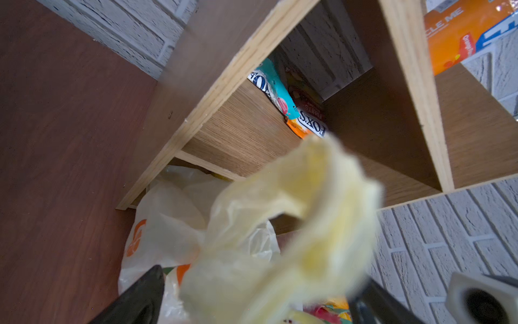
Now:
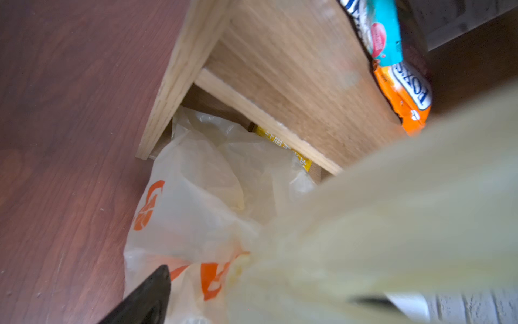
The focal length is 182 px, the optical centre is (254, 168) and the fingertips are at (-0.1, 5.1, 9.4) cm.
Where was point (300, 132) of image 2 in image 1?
[239, 172]
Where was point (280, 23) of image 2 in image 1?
[219, 112]
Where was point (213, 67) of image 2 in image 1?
[186, 148]
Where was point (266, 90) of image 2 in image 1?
[215, 153]
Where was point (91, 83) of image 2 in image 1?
[73, 155]
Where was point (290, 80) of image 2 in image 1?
[229, 143]
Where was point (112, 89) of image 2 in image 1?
[91, 157]
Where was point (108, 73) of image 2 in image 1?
[87, 145]
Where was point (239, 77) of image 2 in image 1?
[200, 150]
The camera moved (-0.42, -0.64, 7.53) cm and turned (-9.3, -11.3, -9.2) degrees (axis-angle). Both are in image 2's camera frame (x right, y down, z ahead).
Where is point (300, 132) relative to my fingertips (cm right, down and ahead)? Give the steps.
Same point in image 1: (239, 172)
Lens distortion: small
Without the rotation = (239, 172) rotated by (9.3, 11.3, 9.2) degrees = (277, 143)
Disparity in x = 277 − 300 = -23 px
Pixels from centre = 277 − 254 = 23 px
Depth = (focal length × move right − pixels from centre × move ahead) ÷ disparity = (182 × (-0.42) − 23 × 7.53) ÷ (-23) = (-76.44 − 173.19) ÷ (-23) = -249.63 ÷ (-23) = 10.9 cm
Right of the camera = (x − centre x) × depth ÷ focal length = (300 − 254) × 10.9 ÷ 182 = 2.8 cm
Down from the camera = (y − centre y) × depth ÷ focal length = (132 − 168) × 10.9 ÷ 182 = -2.2 cm
From the fingertips = (right, down, depth) − fingertips = (2.8, -2.2, 10.9) − (-0.1, 5.1, 9.4) = (2.9, -7.3, 1.5) cm
Between the fingers? no
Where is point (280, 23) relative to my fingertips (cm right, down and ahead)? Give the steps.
Same point in image 1: (219, 112)
Lens distortion: small
Without the rotation = (219, 112) rotated by (9.3, 11.3, 9.2) degrees = (266, 76)
Disparity in y = 76 − 23 = 53 px
Pixels from centre = 76 − 168 = -92 px
Depth = (focal length × move down − pixels from centre × move ahead) ÷ disparity = (182 × (-0.64) − (-92) × 7.53) ÷ 53 = (-116.48 − (-692.76)) ÷ 53 = 576.28 ÷ 53 = 10.9 cm
Right of the camera ≈ 1.6 cm
Down from the camera ≈ -8.2 cm
From the fingertips = (right, down, depth) − fingertips = (1.6, -8.2, 10.9) − (-0.1, 5.1, 9.4) = (1.7, -13.3, 1.5) cm
Between the fingers? no
